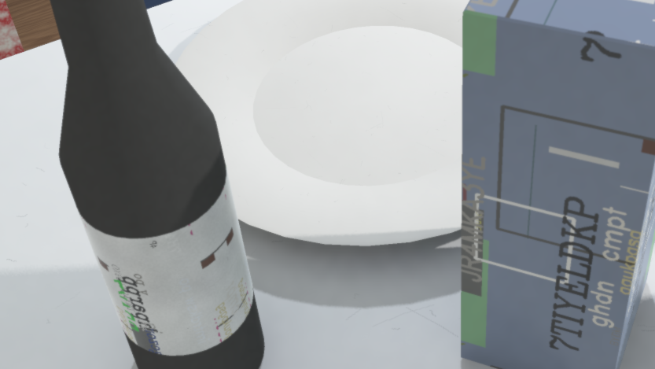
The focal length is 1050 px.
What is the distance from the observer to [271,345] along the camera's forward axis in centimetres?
49.4

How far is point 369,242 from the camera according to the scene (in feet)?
1.69

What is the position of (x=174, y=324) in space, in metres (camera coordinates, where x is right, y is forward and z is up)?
(-0.063, 0.430, -0.057)

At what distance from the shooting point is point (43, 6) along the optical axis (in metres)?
1.99

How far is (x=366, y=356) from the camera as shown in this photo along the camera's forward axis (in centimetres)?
48.5

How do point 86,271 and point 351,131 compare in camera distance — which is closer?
point 86,271

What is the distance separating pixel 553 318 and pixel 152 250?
0.17 meters

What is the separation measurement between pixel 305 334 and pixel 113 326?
9.4 centimetres

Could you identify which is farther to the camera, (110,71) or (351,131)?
(351,131)

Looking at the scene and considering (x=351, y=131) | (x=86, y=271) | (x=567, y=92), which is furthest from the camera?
(x=351, y=131)

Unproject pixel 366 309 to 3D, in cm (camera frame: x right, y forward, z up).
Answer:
(1.9, 50.4, -6.0)

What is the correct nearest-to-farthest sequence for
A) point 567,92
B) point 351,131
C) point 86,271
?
point 567,92
point 86,271
point 351,131

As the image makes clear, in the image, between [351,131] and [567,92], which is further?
[351,131]

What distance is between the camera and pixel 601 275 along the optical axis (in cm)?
40.1

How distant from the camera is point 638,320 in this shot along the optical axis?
486mm

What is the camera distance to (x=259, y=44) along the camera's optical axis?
0.64 m

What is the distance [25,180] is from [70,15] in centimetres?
26.8

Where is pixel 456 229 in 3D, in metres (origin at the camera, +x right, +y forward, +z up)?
(0.063, 0.515, -0.022)

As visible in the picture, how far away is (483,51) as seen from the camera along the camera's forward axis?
0.35 meters

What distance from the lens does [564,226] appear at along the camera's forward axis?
391 mm

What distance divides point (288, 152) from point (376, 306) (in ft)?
0.38

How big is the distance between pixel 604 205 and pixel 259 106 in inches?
10.86

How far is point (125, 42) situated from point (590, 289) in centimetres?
20.0
